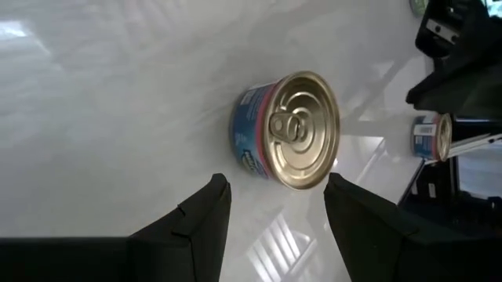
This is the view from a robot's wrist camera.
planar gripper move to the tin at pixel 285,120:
Right: 0.011 m, up: 0.012 m.
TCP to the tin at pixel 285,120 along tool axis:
0.068 m.
